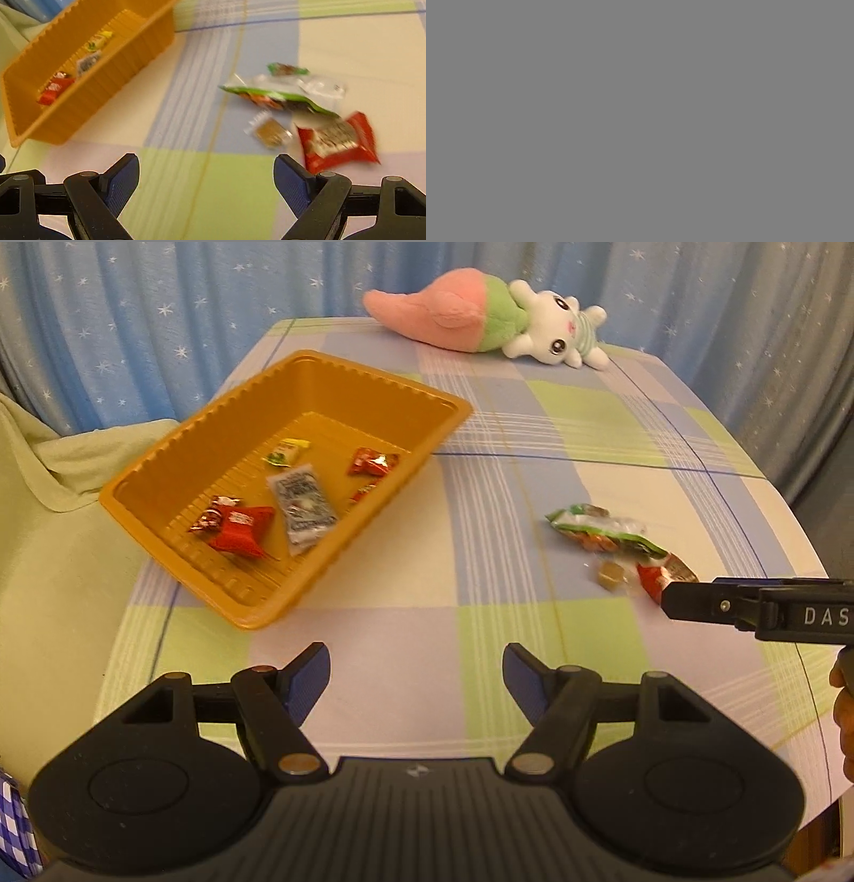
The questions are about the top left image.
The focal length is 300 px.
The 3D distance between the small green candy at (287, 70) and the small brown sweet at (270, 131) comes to 66 mm.
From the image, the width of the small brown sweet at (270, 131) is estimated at 24 mm.
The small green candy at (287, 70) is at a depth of 287 mm.
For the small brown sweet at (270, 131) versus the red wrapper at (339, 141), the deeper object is the small brown sweet.
